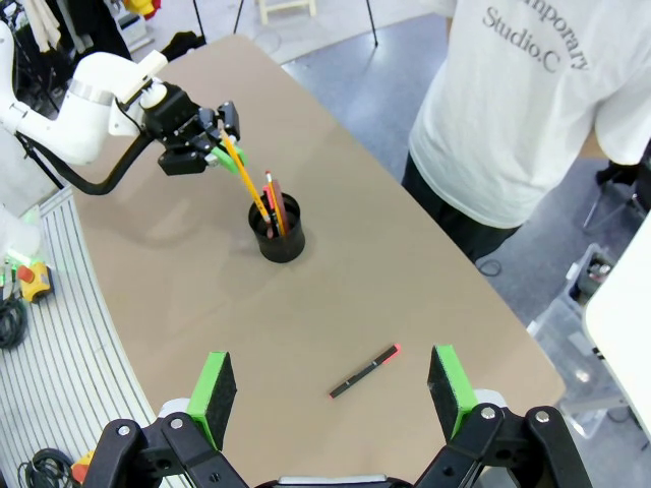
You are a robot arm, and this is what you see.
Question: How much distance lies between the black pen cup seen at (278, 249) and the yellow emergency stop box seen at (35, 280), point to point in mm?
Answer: 659 millimeters

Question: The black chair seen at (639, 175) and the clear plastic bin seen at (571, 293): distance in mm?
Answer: 671 millimeters

